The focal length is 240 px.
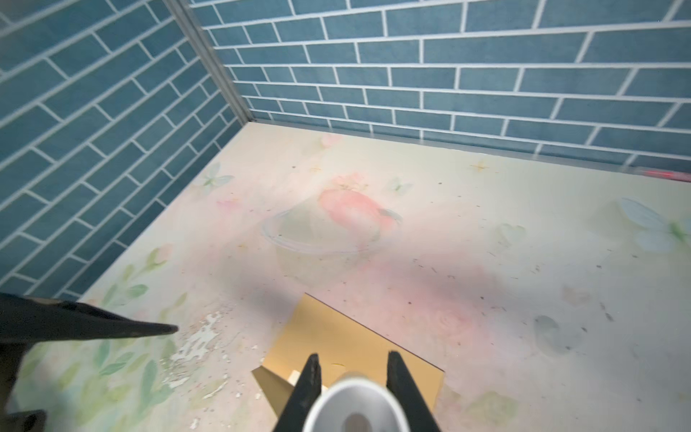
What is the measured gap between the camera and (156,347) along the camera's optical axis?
0.400m

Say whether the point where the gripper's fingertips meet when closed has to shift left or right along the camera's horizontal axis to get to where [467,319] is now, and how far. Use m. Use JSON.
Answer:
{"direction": "right", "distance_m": 0.152}

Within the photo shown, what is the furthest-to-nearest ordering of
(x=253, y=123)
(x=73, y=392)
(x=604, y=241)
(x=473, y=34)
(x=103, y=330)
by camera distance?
1. (x=253, y=123)
2. (x=73, y=392)
3. (x=473, y=34)
4. (x=604, y=241)
5. (x=103, y=330)

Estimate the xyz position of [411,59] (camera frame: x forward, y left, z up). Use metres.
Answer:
(0.431, -0.107, 0.277)

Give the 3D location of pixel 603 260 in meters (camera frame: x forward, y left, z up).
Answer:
(0.318, -0.330, -0.041)

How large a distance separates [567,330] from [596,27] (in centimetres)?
34.8

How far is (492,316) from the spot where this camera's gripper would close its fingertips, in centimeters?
29.1

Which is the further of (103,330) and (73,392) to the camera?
(73,392)

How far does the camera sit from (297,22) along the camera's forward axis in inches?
18.91

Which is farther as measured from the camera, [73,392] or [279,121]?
[279,121]

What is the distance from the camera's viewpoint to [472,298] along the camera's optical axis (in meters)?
0.330

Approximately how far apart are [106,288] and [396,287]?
592 millimetres

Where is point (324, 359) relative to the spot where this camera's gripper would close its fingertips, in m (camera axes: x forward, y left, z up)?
(0.235, 0.036, -0.118)

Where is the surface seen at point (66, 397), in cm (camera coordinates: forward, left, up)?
(39.0, 46.1, -25.7)

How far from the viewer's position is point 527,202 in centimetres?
38.8

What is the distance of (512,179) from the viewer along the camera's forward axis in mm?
416

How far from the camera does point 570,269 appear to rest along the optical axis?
32.1 cm

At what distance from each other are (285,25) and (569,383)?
696 millimetres

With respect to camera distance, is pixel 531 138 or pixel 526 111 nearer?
pixel 526 111

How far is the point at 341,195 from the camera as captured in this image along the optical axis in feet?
1.600

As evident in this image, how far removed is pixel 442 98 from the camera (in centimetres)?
45.9

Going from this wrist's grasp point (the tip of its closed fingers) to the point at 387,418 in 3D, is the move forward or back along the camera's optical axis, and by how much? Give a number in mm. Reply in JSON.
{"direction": "back", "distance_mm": 35}

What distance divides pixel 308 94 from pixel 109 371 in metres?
0.640

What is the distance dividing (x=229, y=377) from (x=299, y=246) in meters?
0.209

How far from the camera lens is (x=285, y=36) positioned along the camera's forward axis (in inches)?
20.26

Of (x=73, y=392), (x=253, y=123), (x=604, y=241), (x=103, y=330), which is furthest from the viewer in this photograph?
(x=253, y=123)

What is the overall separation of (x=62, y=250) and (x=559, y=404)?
86.7cm
